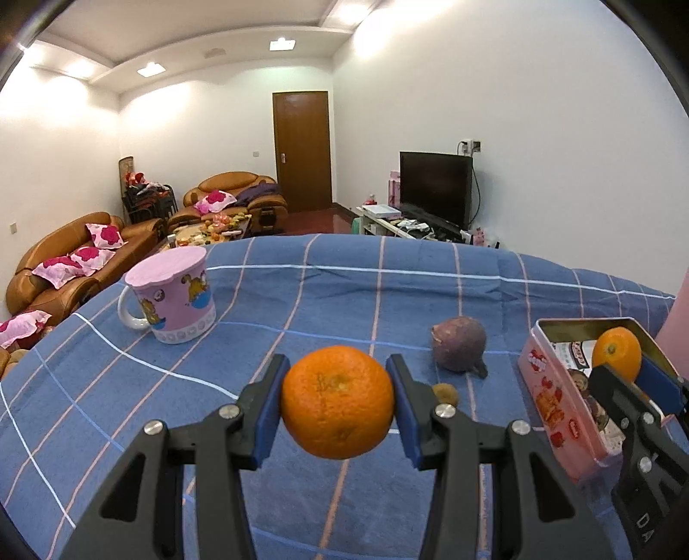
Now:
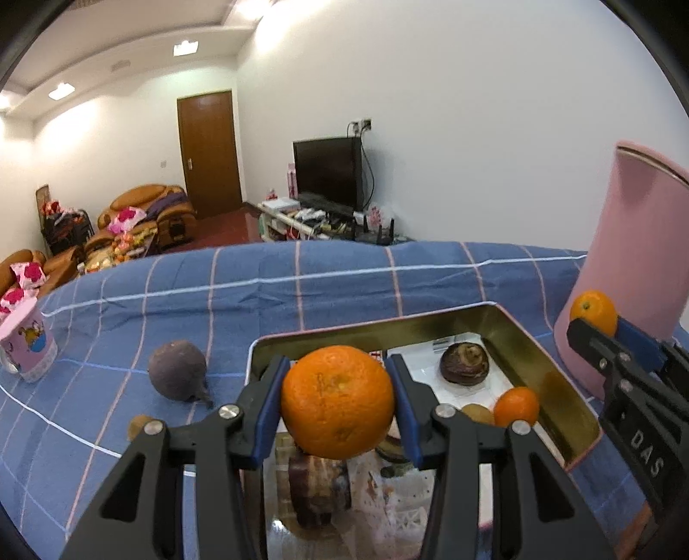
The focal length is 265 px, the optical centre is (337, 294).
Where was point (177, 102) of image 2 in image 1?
[273, 96]
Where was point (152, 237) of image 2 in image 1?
[247, 222]
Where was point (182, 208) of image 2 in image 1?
[275, 199]
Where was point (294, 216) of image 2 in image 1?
[397, 224]
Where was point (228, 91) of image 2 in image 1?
[325, 92]
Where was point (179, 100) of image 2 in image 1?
[274, 94]
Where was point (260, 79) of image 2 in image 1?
[360, 84]
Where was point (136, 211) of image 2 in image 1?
[226, 195]
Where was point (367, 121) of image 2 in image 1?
[477, 142]
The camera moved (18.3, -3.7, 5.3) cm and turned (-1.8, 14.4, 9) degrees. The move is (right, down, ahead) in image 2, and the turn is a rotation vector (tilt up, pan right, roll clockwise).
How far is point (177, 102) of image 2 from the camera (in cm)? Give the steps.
Match in image 1: (273, 96)
Lens distortion: too large to triangulate
Estimated depth ≈ 263.1 cm
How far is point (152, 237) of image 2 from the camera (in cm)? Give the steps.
Match in image 1: (247, 222)
Lens distortion: too large to triangulate
Estimated depth ≈ 173.3 cm
